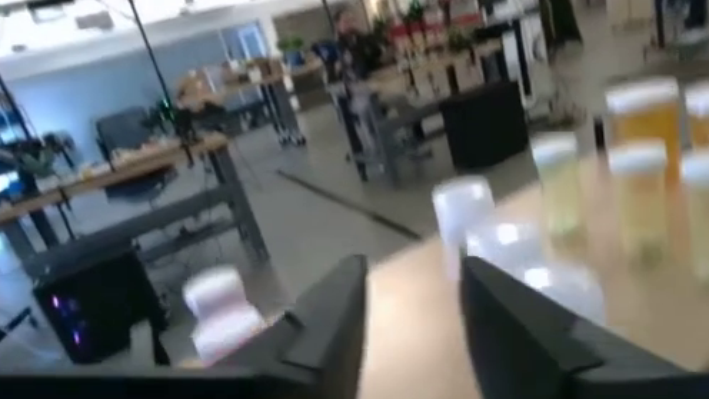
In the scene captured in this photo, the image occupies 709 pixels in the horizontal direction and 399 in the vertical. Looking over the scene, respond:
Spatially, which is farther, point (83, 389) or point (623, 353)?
point (623, 353)

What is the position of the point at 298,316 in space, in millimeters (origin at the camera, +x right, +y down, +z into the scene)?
(-9, 18, 74)

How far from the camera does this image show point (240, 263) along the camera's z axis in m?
2.91

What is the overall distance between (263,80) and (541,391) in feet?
15.86

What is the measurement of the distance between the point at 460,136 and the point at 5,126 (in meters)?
3.05

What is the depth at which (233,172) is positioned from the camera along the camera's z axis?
2.81m

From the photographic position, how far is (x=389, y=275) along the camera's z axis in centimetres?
31.4

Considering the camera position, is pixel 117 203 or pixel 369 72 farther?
pixel 369 72

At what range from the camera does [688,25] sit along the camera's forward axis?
13.663 feet

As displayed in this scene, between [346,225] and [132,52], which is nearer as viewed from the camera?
[346,225]

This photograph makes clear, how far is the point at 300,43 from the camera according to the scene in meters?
4.64

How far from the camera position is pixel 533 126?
3.56 m

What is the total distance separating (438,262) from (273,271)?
245.8 centimetres

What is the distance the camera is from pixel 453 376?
21.1 cm

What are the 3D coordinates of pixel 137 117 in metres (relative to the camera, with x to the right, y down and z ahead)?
(-1.458, -0.551, 3.191)

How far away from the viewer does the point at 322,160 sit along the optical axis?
4.66 metres

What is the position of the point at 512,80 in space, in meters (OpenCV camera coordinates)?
(1.138, -0.854, 3.264)

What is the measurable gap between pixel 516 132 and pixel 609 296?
3.29m

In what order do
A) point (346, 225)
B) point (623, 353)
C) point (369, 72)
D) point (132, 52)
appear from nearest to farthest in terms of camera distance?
1. point (623, 353)
2. point (346, 225)
3. point (369, 72)
4. point (132, 52)

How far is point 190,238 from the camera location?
2.89 meters

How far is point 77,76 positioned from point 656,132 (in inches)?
186.97

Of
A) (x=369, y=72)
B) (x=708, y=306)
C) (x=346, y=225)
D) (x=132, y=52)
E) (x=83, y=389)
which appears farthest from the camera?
(x=132, y=52)

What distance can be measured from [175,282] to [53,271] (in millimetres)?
624
